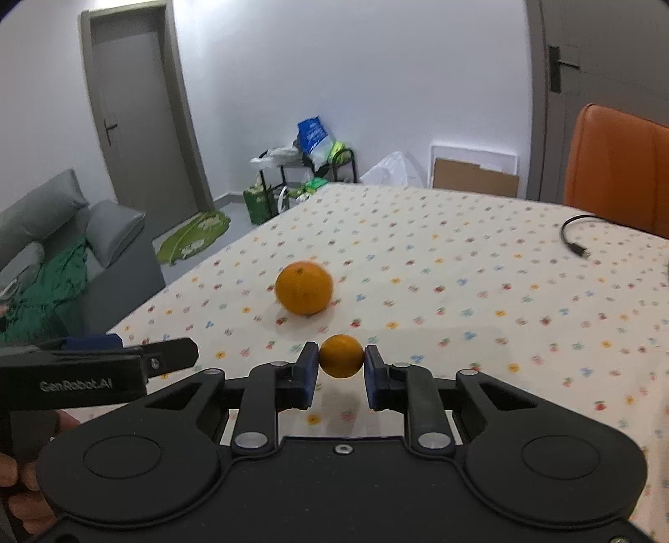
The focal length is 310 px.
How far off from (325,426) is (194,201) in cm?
277.9

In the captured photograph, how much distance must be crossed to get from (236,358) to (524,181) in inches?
61.90

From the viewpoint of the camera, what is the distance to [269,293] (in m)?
0.264

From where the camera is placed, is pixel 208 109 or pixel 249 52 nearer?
pixel 249 52

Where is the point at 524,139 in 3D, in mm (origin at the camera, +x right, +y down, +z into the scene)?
(870, -661, 1215)

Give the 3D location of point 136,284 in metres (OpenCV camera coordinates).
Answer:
(-0.984, 0.037, 1.242)

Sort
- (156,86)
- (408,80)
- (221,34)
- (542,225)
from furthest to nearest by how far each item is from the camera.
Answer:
(156,86), (221,34), (408,80), (542,225)

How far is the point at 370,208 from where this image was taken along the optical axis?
1.261 ft

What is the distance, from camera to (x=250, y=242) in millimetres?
346

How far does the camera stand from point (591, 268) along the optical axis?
229 mm

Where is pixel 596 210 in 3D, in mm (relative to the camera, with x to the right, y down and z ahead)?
(361, -95, 331)

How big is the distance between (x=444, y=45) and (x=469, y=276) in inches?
58.41

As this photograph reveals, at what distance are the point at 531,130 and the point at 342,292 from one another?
1436 mm

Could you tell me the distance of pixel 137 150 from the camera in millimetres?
1890

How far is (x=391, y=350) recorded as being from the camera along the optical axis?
197mm

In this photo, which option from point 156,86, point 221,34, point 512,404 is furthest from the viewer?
point 156,86

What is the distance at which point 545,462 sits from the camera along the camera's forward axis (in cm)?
4.2

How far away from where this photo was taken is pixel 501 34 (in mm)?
966

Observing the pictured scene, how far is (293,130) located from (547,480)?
2.127m

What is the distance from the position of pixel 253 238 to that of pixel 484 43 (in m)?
1.463

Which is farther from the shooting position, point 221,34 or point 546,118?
point 221,34

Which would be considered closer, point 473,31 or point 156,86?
point 473,31

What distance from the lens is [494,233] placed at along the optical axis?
301 millimetres
